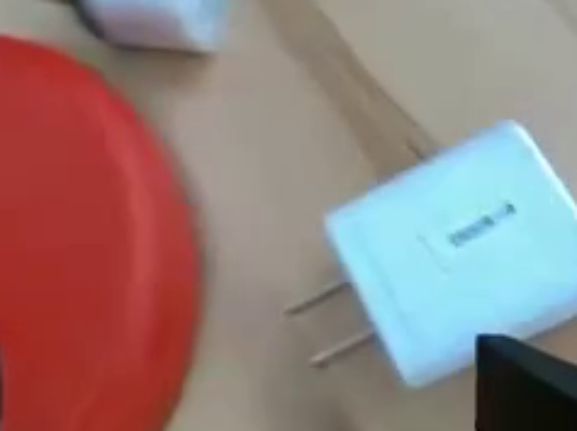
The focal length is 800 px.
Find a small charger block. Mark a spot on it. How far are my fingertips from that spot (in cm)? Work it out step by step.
Where the fingertips would meet: at (255, 384), depth ≈ 10.9 cm
Small charger block: at (471, 254), depth ≈ 15.5 cm
Forward = object depth - fingertip depth = 15.5 - 10.9 = 4.6 cm
Right of the fingertips ≈ 4.7 cm
Down from the fingertips ≈ -1.7 cm
Straight-line distance = √(forward² + right² + down²) = √(4.6² + 4.7² + (-1.7)²) = 6.8 cm
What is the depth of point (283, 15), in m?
0.218
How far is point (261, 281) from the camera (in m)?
0.198
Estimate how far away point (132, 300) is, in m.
0.181
